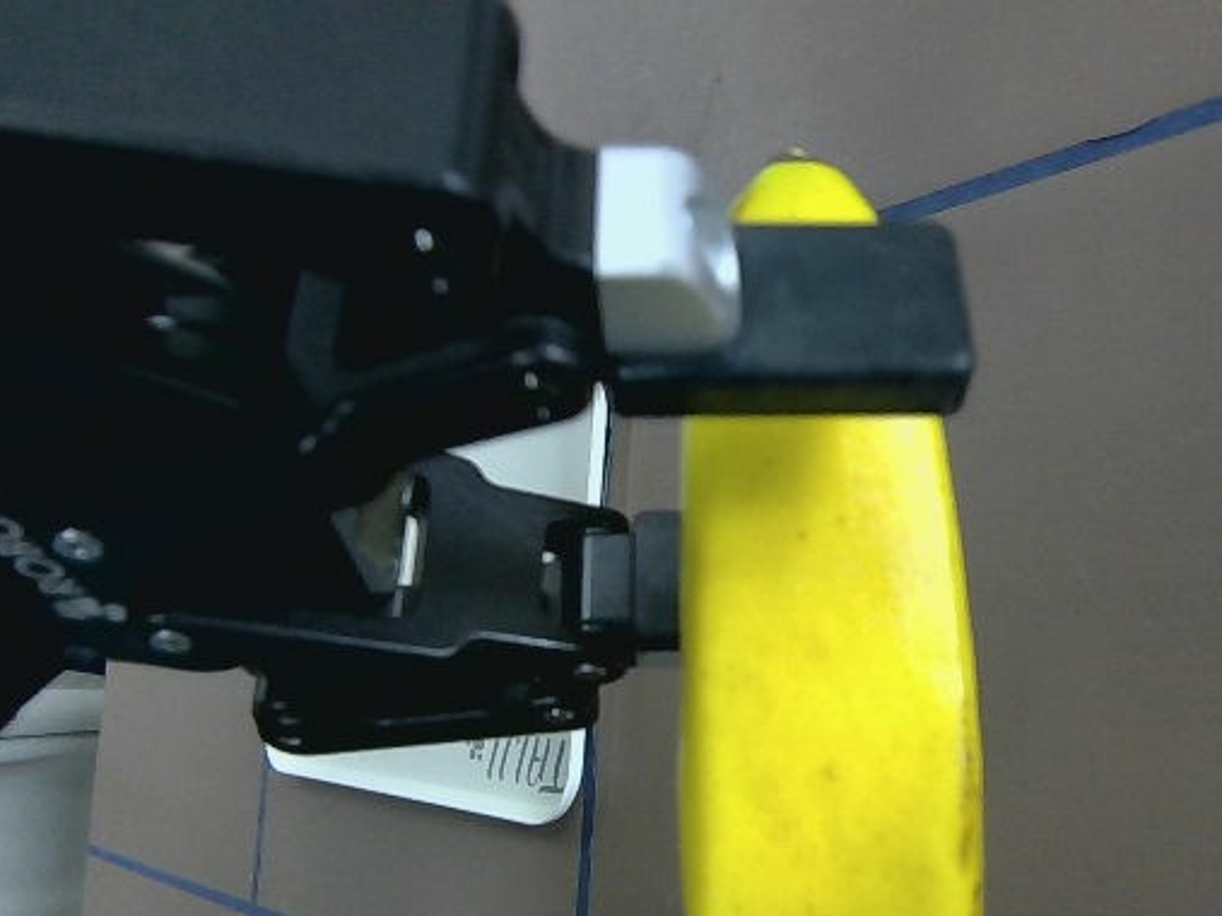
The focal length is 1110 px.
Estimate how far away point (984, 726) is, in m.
0.446
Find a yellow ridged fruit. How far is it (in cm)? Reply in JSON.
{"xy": [830, 680], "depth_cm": 14.3}
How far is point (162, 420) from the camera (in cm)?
13.0
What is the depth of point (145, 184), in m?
0.095
